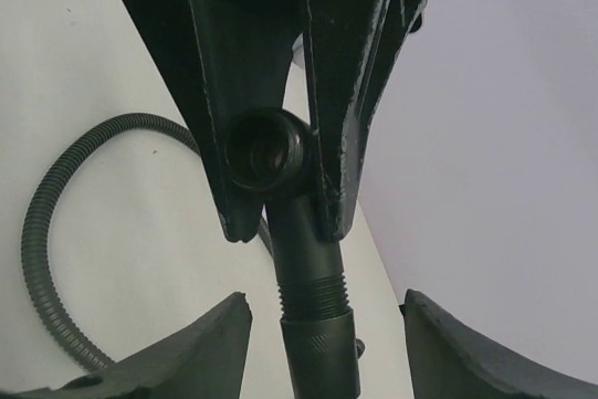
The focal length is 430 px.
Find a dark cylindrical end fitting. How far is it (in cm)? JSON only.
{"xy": [321, 347], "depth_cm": 12.3}
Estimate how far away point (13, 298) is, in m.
0.250
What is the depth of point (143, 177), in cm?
37.4
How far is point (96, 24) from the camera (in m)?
0.408
